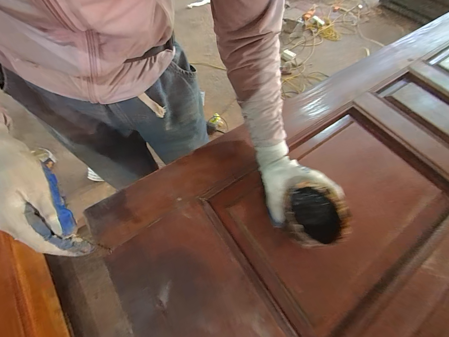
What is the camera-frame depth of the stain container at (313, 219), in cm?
30.5
